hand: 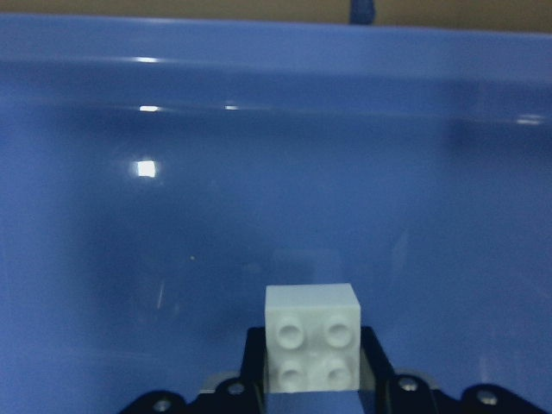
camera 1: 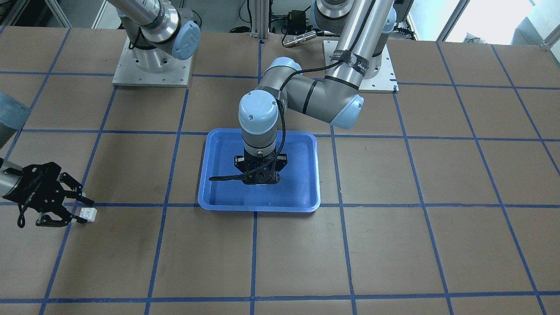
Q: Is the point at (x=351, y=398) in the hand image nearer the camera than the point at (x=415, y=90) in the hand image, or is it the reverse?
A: the point at (x=415, y=90) in the hand image
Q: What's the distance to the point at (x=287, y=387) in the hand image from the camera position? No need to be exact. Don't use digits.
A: one hundred forty-two millimetres
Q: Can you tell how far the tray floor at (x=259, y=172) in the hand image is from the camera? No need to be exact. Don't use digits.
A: one hundred fifty-four millimetres
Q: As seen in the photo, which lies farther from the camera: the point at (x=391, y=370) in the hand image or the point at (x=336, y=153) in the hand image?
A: the point at (x=336, y=153) in the hand image
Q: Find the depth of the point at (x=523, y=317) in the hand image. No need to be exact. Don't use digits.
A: one hundred sixty-two millimetres
